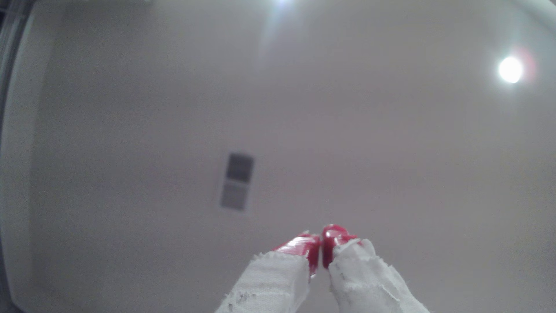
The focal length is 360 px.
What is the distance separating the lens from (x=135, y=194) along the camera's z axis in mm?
857

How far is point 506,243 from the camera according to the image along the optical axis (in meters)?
0.78

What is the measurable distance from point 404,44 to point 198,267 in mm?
750

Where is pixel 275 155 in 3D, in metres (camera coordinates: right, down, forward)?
(-0.037, -0.018, 0.815)

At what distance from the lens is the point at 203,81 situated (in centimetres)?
81.8

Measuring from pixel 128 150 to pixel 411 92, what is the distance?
722 millimetres

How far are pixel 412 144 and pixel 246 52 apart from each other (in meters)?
0.44

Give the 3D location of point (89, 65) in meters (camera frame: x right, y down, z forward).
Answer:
(-0.590, -0.286, 0.848)

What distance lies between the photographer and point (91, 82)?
0.85 metres

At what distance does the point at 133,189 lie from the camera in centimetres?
85.7

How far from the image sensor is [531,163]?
75.5cm

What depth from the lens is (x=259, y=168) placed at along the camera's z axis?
2.691 feet

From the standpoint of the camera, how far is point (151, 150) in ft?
2.77

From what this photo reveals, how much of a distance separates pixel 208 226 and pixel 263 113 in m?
0.30

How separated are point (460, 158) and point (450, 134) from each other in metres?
0.06

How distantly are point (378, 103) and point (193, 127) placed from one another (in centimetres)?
43.7

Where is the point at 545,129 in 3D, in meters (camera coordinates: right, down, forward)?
(0.707, -0.097, 0.743)

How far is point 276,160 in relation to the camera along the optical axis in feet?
2.68
